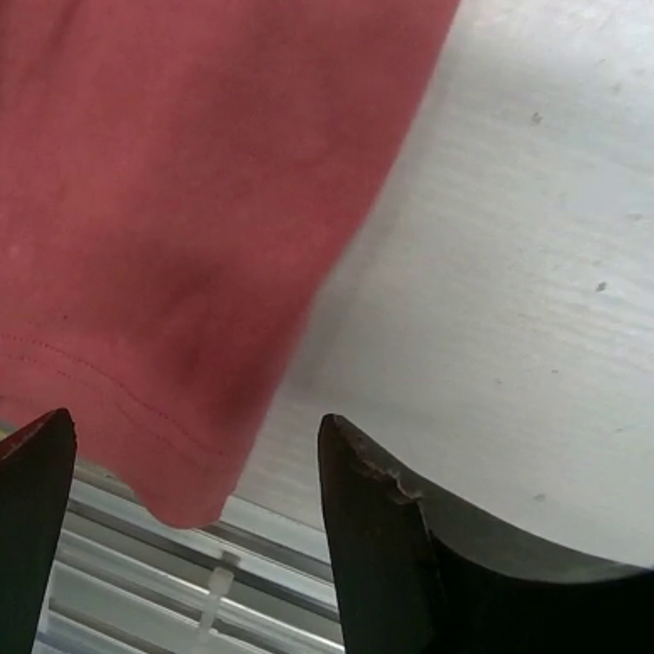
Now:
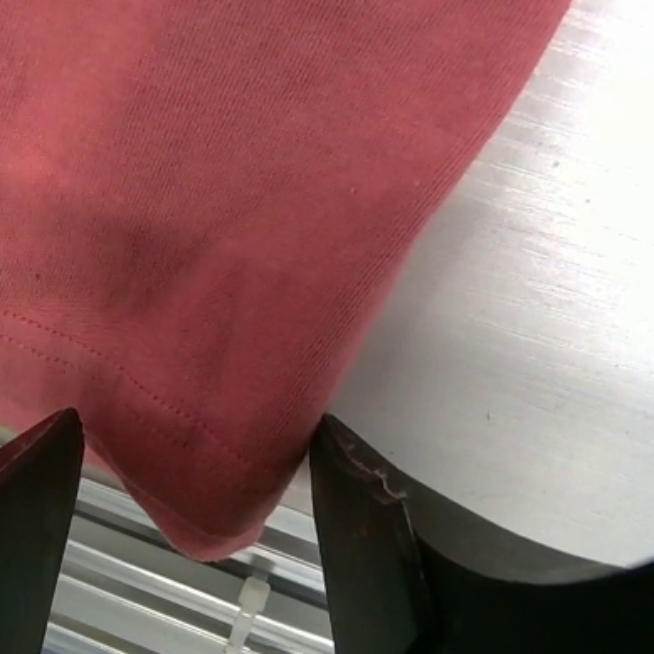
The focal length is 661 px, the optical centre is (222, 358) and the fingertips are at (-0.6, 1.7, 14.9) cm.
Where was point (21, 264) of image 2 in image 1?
[54, 308]
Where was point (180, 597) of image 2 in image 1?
[156, 582]
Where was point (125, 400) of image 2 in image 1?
[119, 410]
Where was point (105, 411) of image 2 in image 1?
[103, 418]
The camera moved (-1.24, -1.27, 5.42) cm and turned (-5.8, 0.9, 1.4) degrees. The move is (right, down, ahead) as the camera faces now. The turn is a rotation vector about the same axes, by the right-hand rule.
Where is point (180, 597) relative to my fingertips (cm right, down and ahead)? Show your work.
Same point in image 1: (156, 582)
Lens distortion: small
Without the rotation = (156, 582) rotated by (5.8, -0.9, -1.4) degrees = (152, 512)
Parallax in y = 512 - 597 = -85 px
Pixels from centre = 512 - 358 = 154 px
Depth = (focal length · move down - pixels from centre · move ahead) / parallax = (661 · (-1.27) - 154 · 5.42) / (-85) = (-839.47 - 834.68) / (-85) = -1674.15 / (-85) = 19.7 cm
Right of the camera = (x - centre x) · depth / focal length = (180 - 222) · 19.7 / 661 = -1.3 cm
Down from the camera = (y - centre y) · depth / focal length = (597 - 358) · 19.7 / 661 = 7.1 cm
From the fingertips = (right, down, depth) - fingertips = (-1.3, 7.1, 19.7) - (-0.6, 1.7, 14.9) = (-0.7, 5.4, 4.8) cm
Between the fingers? no
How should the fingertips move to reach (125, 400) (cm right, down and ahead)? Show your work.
Same point in image 1: (119, 410)
Lens distortion: small
Without the rotation = (119, 410) rotated by (5.8, -0.9, -1.4) degrees = (109, 346)
Parallax in y = 346 - 400 = -54 px
Pixels from centre = 346 - 358 = -12 px
Depth = (focal length · move down - pixels from centre · move ahead) / parallax = (661 · (-1.27) - (-12) · 5.42) / (-54) = (-839.47 - (-65.04)) / (-54) = -774.43 / (-54) = 14.3 cm
Right of the camera = (x - centre x) · depth / focal length = (125 - 222) · 14.3 / 661 = -2.1 cm
Down from the camera = (y - centre y) · depth / focal length = (400 - 358) · 14.3 / 661 = 0.9 cm
From the fingertips = (right, down, depth) - fingertips = (-2.1, 0.9, 14.3) - (-0.6, 1.7, 14.9) = (-1.5, -0.8, -0.6) cm
Between the fingers? yes
